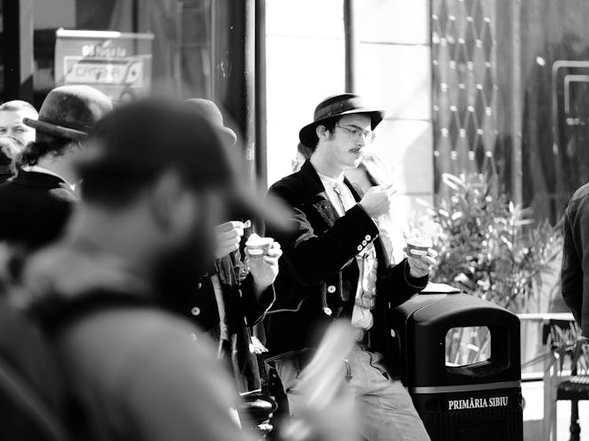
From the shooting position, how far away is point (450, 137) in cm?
1630

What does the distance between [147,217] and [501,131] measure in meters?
13.9

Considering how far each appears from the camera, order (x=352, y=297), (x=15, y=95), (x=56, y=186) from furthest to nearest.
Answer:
(x=15, y=95) > (x=352, y=297) > (x=56, y=186)

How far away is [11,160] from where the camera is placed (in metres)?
10.3

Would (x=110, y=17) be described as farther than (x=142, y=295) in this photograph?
Yes

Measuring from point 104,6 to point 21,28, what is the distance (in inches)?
45.0

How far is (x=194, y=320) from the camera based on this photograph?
763 cm

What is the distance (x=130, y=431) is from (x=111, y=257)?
314 mm

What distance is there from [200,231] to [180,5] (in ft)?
44.6

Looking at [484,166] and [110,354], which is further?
[484,166]

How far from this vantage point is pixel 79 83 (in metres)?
15.5

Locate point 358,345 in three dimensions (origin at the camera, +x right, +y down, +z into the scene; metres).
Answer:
(0.26, 0.50, 8.55)

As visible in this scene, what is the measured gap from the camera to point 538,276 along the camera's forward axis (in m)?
15.9

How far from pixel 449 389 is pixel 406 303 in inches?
17.0

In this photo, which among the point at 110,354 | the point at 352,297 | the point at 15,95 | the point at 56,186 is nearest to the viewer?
the point at 110,354

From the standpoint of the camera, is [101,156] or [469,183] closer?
[101,156]

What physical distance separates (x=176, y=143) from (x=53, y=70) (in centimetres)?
1261

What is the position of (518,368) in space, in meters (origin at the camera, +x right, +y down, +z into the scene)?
(0.97, 0.64, 9.24)

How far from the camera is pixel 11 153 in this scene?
10271mm

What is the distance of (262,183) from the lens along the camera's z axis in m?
10.4

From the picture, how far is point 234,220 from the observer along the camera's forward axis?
7939 mm

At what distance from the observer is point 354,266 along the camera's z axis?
338 inches

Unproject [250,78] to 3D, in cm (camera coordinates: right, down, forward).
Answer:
(-18, -58, 872)
